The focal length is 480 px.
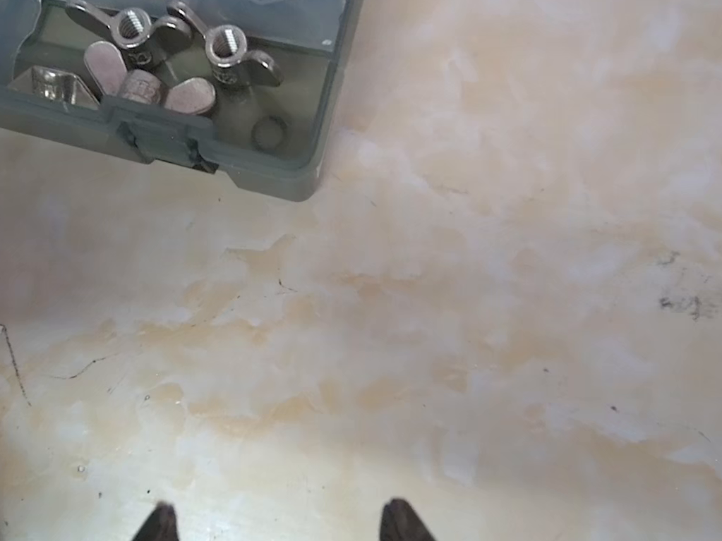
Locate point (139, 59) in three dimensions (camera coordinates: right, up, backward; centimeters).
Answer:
(-9.3, 8.3, -18.5)

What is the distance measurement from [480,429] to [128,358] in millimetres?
137

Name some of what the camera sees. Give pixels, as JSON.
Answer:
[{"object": "small ring", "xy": [270, 133]}]

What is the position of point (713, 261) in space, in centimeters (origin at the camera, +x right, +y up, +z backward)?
(12.4, 0.4, -19.6)

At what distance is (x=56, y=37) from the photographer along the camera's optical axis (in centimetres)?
19.4

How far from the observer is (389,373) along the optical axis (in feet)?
0.60

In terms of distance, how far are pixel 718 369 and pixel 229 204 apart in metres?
0.19

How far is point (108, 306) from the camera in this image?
0.18 meters

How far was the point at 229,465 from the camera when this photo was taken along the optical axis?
0.18 m

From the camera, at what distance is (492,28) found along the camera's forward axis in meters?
0.21

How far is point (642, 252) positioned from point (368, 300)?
101 mm

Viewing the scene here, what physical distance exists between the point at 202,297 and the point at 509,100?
14.4cm

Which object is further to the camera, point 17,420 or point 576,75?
point 576,75

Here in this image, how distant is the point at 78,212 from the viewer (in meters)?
0.19

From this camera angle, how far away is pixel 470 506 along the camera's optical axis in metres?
0.18

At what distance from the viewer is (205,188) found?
191 mm

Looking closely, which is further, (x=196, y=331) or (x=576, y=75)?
(x=576, y=75)
